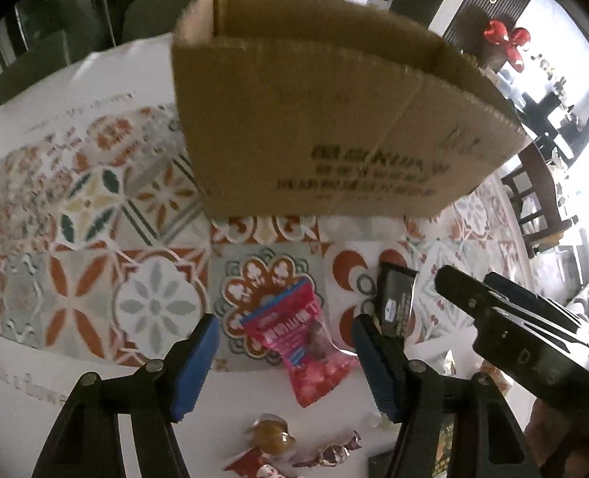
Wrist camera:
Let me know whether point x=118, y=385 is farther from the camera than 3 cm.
Yes.
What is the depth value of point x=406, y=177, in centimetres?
15.5
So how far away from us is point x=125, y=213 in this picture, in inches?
7.2
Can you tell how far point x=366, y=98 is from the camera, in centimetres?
9.1
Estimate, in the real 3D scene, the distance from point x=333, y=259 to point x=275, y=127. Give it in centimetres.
12.4
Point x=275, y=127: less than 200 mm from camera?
Yes.
